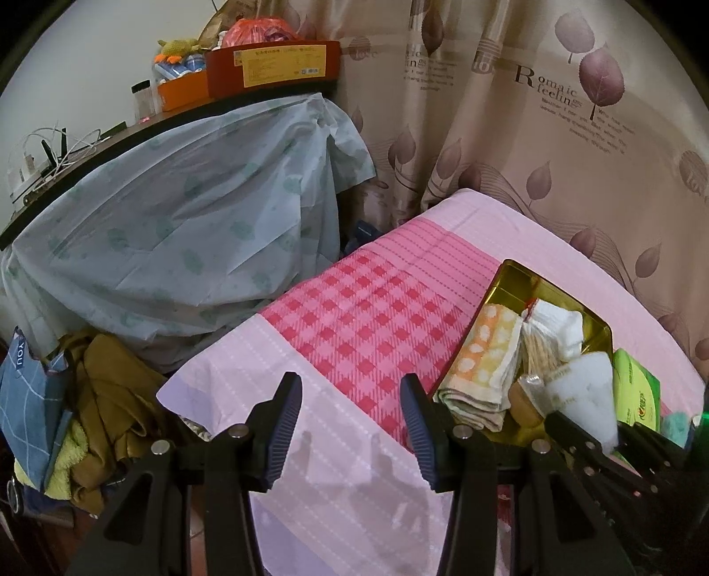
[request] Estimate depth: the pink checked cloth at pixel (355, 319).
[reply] 0.276 meters
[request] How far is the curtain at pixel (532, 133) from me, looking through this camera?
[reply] 0.356 meters
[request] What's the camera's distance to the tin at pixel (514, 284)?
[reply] 0.289 meters
